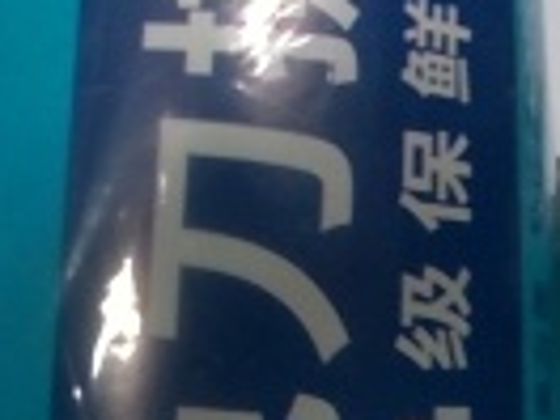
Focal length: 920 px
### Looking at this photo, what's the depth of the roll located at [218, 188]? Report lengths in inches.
2.2 inches

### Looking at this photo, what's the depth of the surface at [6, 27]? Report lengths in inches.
2.4 inches

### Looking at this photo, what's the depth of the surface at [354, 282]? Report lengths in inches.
2.3 inches

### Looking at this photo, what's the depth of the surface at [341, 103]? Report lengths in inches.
2.2 inches

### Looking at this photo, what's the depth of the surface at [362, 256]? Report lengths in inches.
2.3 inches

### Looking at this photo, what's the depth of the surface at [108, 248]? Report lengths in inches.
2.2 inches

